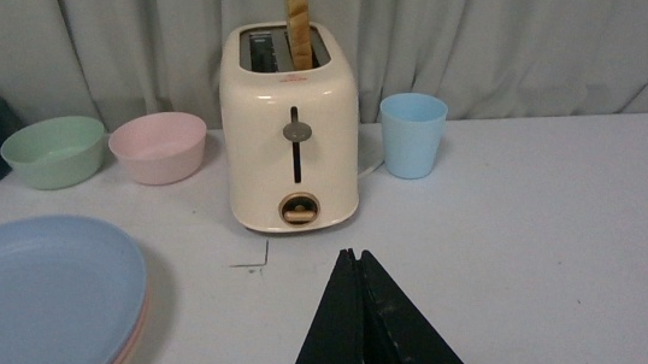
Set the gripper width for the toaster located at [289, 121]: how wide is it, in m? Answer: About 0.123 metres
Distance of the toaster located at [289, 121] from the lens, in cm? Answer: About 41.1 centimetres
